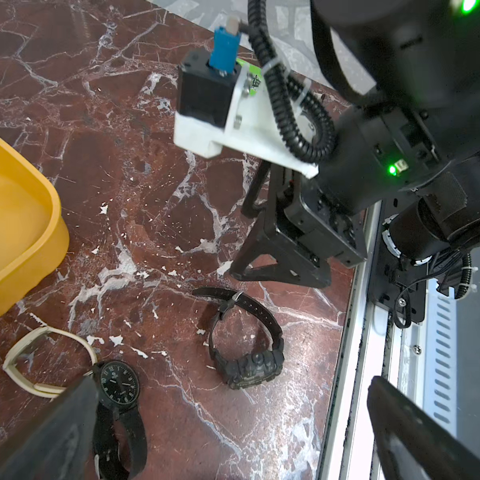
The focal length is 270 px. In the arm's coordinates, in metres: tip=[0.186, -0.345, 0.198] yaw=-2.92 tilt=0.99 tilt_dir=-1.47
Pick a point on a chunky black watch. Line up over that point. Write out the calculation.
Chunky black watch: pixel (256, 369)
Spot straight below the gripper: (198, 396)
Gap right in the image: about 0.044 m
Gap up in the image: about 0.019 m
Image right, in the arm's axes = (cos(yaw), sin(yaw)) = (cos(-2.92), sin(-2.92)) = (-0.976, -0.220)
Image up, in the arm's axes = (-sin(yaw), cos(yaw)) = (0.220, -0.976)
Move = gap right * image right + gap up * image up = 0.044 * (-0.976, -0.220) + 0.019 * (0.220, -0.976) = (-0.039, -0.028) m
Goal = tip + move = (0.186, -0.345) + (-0.039, -0.028) = (0.147, -0.373) m
Length of the move = sqrt((-0.039)^2 + (-0.028)^2) = 0.048 m
Lined up before the move (within 0.02 m)? 0.048 >= 0.02, so no
